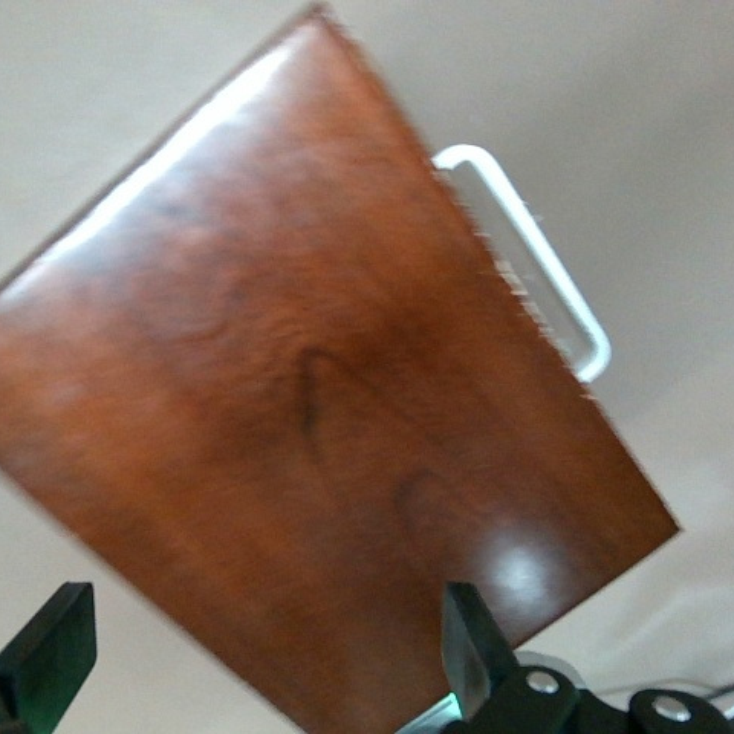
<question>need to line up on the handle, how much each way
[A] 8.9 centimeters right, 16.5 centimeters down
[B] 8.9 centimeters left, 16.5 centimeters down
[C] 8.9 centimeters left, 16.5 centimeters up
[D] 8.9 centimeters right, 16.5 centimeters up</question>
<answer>D</answer>
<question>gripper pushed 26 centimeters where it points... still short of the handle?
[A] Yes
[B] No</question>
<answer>B</answer>
